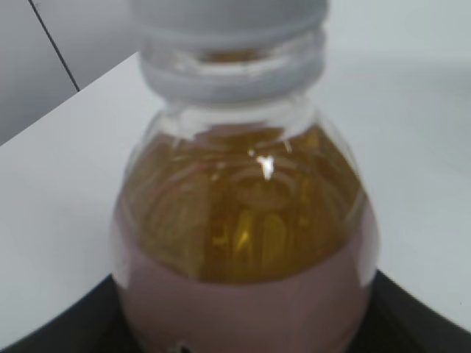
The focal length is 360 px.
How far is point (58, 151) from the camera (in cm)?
41.1
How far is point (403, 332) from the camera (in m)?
0.07
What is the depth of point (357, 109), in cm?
37.3
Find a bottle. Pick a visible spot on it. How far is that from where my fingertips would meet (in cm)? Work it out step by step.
Where the fingertips would meet: pixel (243, 270), depth ~ 12.0 cm
Bottle: pixel (272, 168), depth ~ 34.2 cm
Ahead = object depth - fingertip depth = 34.2 - 12.0 = 22.2 cm
Right of the fingertips ~ 3.2 cm
Down from the fingertips ~ -3.1 cm
Distance = sqrt(ahead**2 + right**2 + down**2) = sqrt(22.2**2 + 3.2**2 + (-3.1)**2) = 22.6 cm
